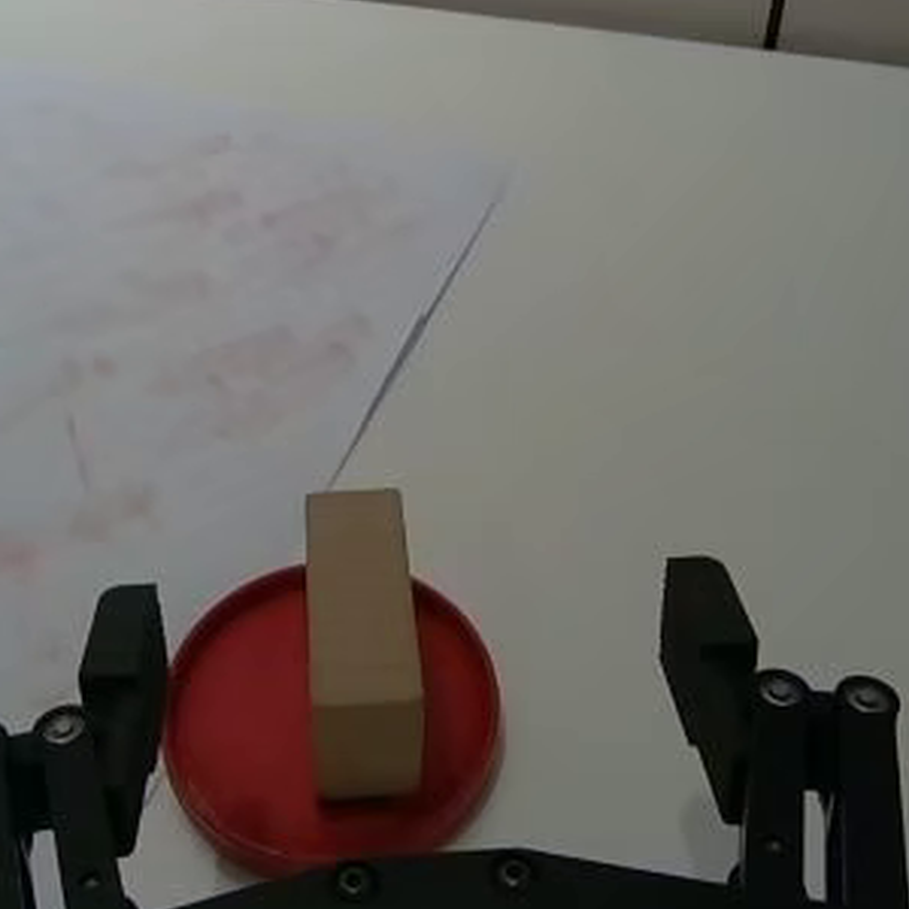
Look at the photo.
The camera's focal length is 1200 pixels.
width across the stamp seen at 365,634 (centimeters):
1.8
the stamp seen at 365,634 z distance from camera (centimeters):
20.8
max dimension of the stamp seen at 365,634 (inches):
2.2
